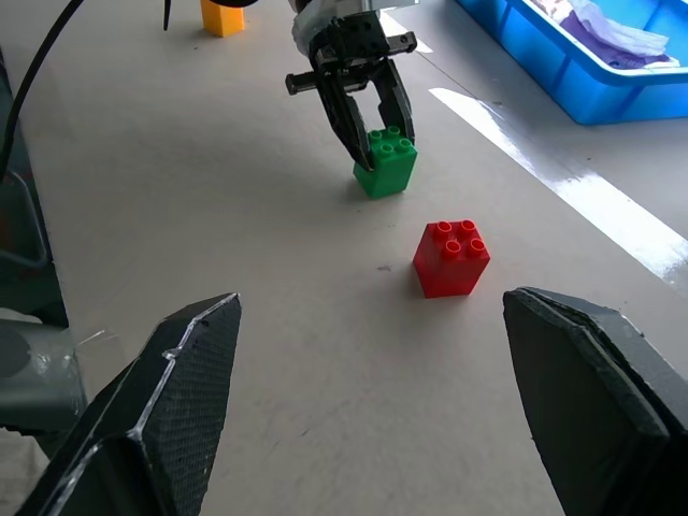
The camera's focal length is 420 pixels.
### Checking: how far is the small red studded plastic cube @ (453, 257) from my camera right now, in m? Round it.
Estimated at 0.24m.

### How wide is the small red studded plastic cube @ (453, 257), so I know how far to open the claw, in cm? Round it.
Around 5cm across.

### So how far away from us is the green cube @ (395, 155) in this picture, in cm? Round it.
Depth: 30cm.

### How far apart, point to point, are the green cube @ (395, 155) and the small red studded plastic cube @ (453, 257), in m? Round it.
Straight line: 0.10m.

